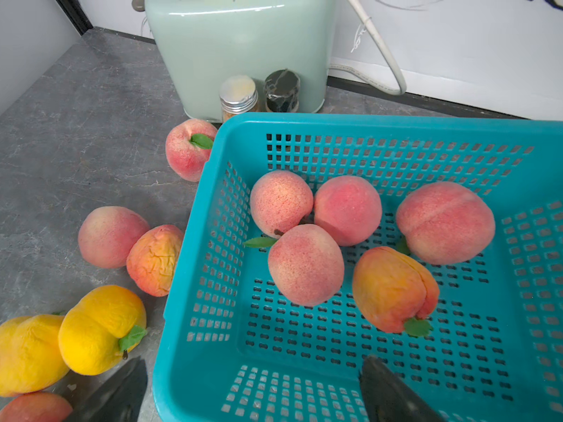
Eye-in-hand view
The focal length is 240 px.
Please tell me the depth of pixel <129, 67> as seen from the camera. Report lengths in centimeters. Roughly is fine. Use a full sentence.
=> The camera sees pixel <129, 67> at a depth of 45 cm.
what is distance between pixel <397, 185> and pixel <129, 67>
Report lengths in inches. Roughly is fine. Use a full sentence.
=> From pixel <397, 185> to pixel <129, 67> it is 21 in.
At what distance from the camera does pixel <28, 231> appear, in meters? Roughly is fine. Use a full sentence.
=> Along the camera's viewing axis, pixel <28, 231> is 0.32 m out.
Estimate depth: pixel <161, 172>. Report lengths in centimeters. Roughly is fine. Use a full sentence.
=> Relative to the camera, pixel <161, 172> sits at a depth of 35 cm.
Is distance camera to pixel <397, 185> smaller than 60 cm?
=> yes
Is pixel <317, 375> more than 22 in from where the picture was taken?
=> no
